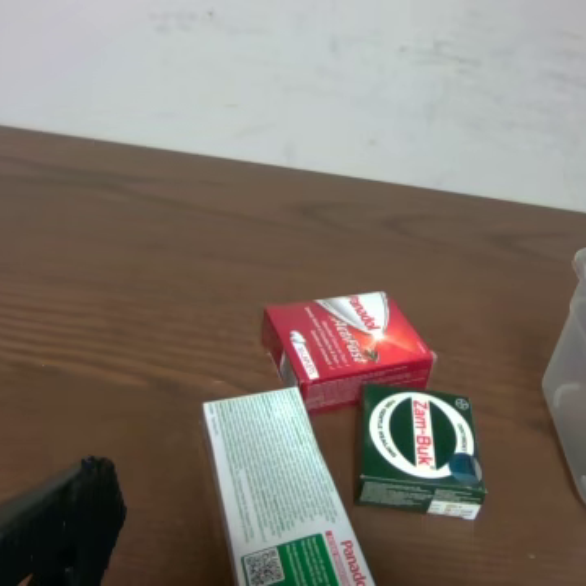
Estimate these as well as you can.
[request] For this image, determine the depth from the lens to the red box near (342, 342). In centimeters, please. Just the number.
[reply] 32.9
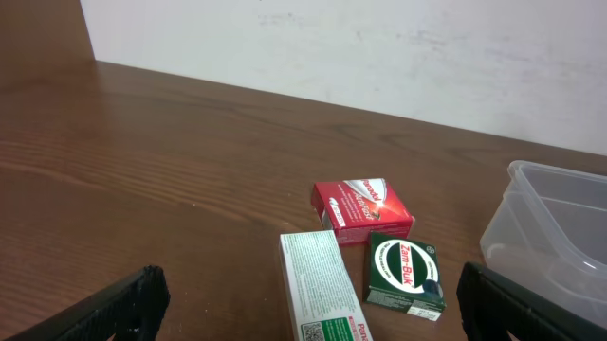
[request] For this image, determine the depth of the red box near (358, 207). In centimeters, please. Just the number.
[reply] 32.5
